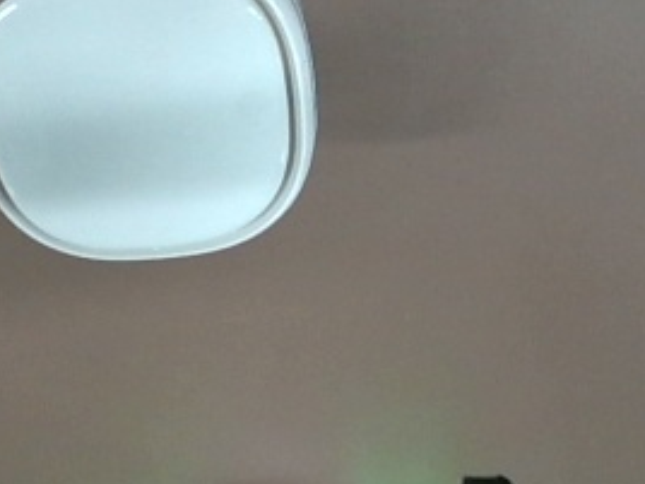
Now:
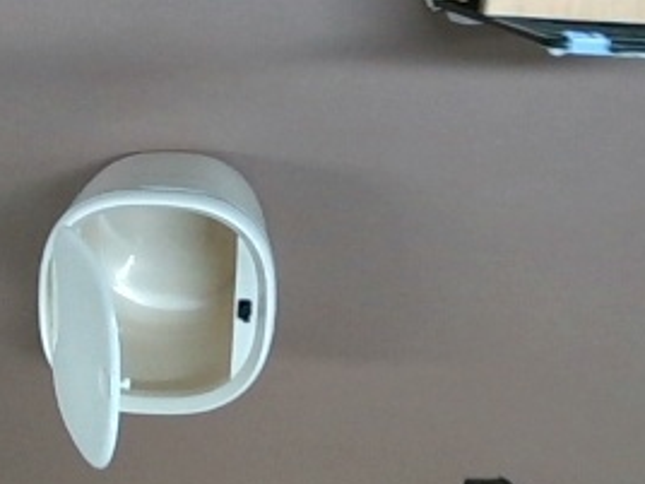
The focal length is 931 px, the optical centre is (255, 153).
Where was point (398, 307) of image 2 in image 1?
[495, 60]
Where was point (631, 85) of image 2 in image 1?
out of view
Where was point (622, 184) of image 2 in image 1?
out of view
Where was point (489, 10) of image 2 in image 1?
out of view
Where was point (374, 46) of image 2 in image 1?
out of view
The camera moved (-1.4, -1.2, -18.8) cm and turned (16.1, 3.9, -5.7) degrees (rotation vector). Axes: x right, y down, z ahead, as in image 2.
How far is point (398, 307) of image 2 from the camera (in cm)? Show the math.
Match in image 1: (495, 60)
Lens distortion: small
With the camera's turn undone = (495, 60) rotated by (-16.1, -3.9, 5.7) degrees = (426, 344)
Disparity in y = 344 - 307 = 37 px
Pixels from centre = 344 - 153 = 191 px
Depth = (focal length × move down - pixels from centre × move ahead) / disparity = (931 × (-1.2) - 191 × (-18.8)) / 37 = (-1117.2 - (-3590.8)) / 37 = 2473.6 / 37 = 66.9 cm
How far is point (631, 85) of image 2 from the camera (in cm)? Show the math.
Match in image 1: out of view, so can't triangulate
Depth by eye ≈ 64.0 cm
